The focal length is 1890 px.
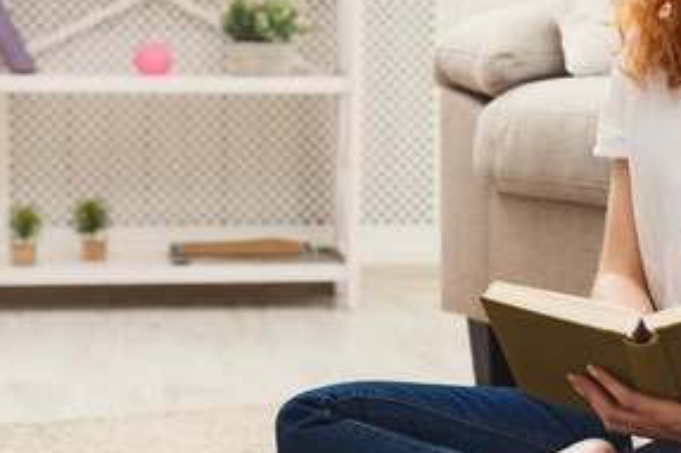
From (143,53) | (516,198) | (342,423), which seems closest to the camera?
(342,423)

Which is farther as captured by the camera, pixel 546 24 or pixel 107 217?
pixel 107 217

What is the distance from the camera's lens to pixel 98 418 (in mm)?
2680

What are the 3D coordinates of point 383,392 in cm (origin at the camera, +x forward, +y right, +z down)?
(190, 4, 17)

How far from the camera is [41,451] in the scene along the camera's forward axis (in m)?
2.45

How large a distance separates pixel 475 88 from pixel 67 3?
1.56 metres

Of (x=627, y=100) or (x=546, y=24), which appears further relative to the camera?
(x=546, y=24)

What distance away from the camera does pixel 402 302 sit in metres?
3.92

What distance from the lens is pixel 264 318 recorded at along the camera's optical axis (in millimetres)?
3692

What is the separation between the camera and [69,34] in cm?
406

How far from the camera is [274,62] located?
388cm

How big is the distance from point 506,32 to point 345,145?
46.4 inches

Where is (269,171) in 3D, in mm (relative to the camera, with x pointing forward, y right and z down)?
(4196, -157, -121)

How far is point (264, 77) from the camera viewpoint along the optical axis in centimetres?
385

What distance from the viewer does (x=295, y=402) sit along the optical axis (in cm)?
193

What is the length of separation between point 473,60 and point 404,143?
146 cm

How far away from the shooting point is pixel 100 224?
397 cm

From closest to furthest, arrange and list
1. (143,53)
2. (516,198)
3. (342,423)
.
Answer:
(342,423)
(516,198)
(143,53)

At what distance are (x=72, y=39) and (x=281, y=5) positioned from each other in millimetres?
528

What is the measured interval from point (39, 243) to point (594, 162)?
2.00 meters

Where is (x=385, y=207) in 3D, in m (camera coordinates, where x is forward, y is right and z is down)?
(4.26, 0.10, -0.04)

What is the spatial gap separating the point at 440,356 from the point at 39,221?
42.2 inches

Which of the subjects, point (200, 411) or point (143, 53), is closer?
point (200, 411)
